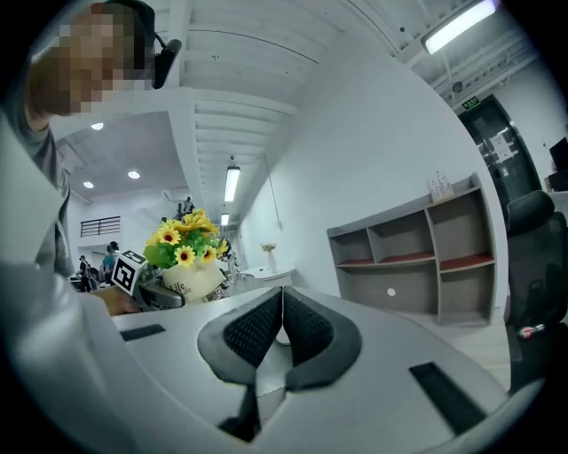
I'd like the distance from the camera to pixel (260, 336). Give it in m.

Approximately 0.073 m.

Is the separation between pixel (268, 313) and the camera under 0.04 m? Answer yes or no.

No.

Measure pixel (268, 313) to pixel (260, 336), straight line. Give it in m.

Approximately 0.017 m.

